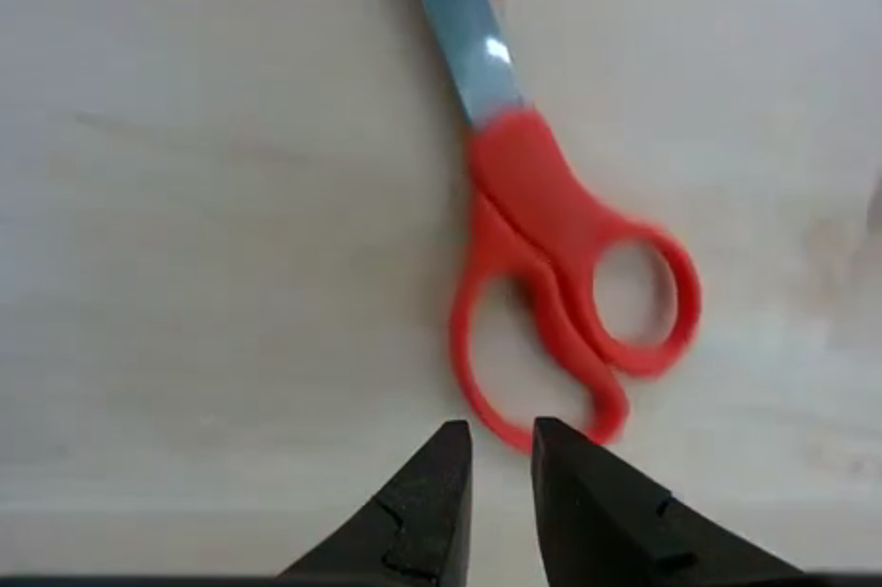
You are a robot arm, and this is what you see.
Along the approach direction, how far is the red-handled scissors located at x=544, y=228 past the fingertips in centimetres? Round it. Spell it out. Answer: Three centimetres.
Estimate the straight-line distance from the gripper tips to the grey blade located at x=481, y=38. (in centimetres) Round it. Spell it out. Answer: Seven centimetres.
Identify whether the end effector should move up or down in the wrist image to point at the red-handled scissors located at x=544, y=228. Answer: Up.
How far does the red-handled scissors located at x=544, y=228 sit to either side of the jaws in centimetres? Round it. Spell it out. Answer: Right by one centimetre.
